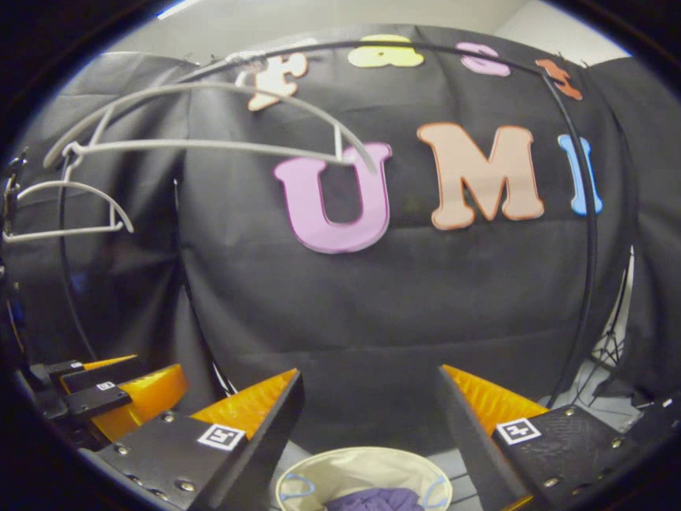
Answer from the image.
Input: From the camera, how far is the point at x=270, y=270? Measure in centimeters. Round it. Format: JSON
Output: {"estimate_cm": 65}
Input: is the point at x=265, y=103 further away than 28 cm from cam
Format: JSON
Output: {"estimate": true}
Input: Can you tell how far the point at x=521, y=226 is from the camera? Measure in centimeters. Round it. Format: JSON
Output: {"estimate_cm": 54}
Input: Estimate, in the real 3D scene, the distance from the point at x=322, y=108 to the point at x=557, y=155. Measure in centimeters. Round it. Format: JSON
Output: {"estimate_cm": 71}
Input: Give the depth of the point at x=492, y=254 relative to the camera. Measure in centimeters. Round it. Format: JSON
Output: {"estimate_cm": 56}
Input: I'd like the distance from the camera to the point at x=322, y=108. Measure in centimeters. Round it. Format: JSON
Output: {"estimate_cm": 60}
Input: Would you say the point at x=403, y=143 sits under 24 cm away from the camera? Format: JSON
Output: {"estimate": false}
